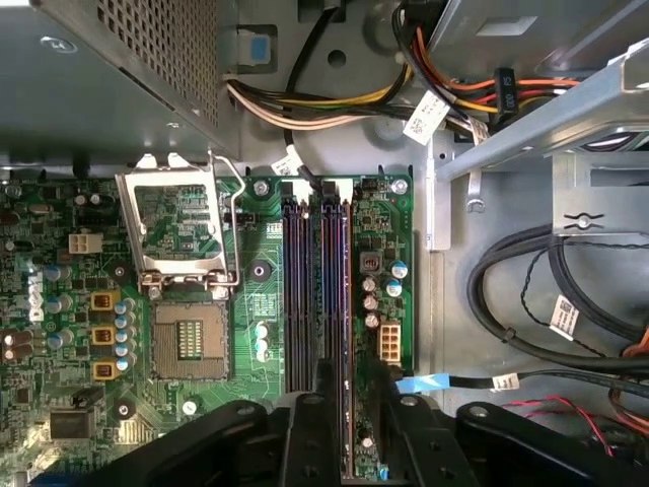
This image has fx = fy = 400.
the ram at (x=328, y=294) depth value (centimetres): 20.4
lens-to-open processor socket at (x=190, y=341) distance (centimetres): 21.3
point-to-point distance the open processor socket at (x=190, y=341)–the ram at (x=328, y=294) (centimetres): 7.8
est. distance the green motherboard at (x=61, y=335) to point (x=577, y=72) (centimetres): 29.3
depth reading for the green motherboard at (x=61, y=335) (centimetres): 20.9
